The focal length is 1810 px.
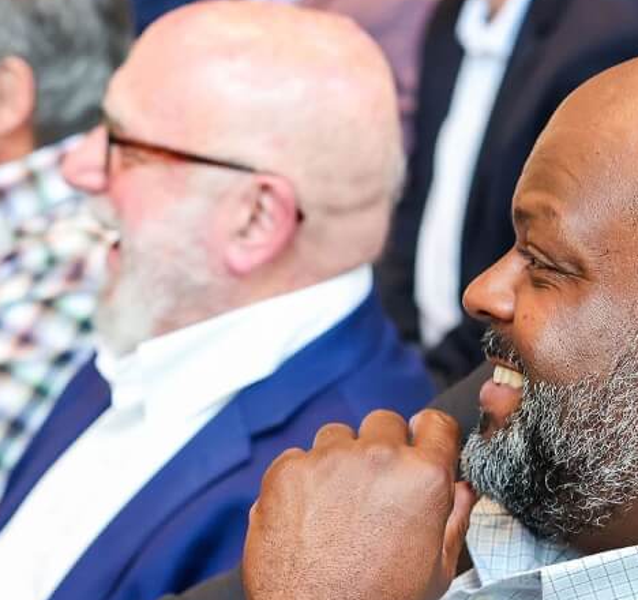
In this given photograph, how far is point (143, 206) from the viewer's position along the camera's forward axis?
1851 mm

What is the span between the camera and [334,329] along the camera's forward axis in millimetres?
1789

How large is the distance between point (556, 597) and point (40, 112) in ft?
4.57

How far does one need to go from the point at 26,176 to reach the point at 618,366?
4.01 feet

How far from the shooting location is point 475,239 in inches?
121

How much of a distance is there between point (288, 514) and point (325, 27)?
2.44ft

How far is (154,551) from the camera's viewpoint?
1.65 metres

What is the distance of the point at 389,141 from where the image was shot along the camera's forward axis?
1.84 meters

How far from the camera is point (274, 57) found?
181cm

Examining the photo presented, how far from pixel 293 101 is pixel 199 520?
435 millimetres

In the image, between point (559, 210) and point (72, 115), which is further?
point (72, 115)

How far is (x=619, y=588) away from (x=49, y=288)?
1023 millimetres

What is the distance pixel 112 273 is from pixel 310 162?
242mm

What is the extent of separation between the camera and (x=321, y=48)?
5.99 feet

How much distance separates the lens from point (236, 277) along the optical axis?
1.83 m

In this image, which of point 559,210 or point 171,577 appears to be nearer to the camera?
point 559,210

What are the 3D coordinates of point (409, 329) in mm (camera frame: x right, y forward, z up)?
(161, 3204, -52)

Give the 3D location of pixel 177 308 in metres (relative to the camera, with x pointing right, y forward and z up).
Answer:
(-0.14, 1.84, -0.01)

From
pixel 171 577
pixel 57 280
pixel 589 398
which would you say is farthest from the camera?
pixel 57 280

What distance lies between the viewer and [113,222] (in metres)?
1.90

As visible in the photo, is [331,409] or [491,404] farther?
[331,409]

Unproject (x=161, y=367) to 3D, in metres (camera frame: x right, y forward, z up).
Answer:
(-0.15, 1.77, -0.07)

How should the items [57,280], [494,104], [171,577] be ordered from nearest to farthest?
[171,577] < [57,280] < [494,104]
